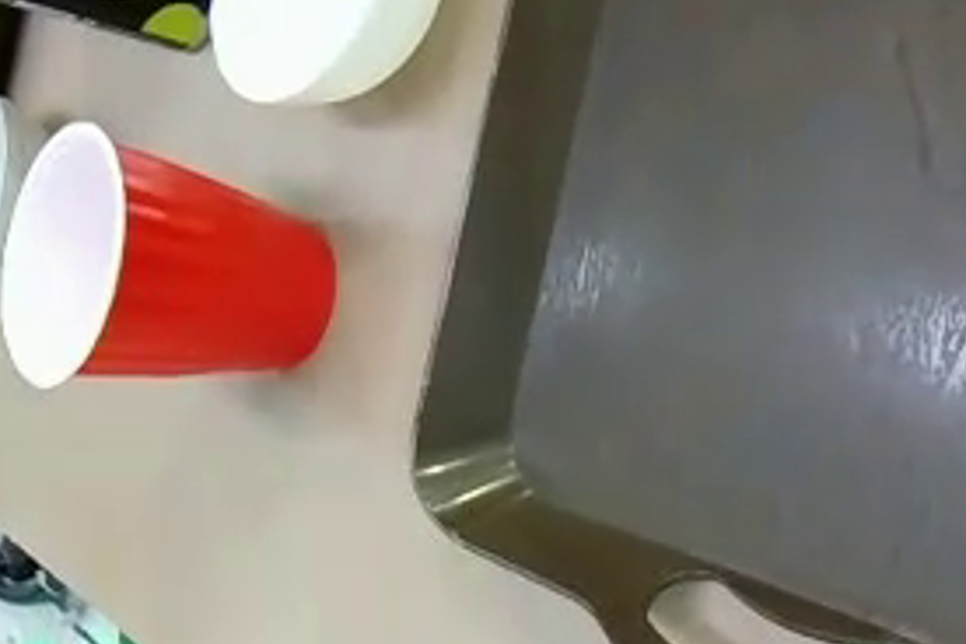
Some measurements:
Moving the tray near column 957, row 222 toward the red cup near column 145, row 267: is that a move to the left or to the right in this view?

left

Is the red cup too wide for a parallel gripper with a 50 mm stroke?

yes

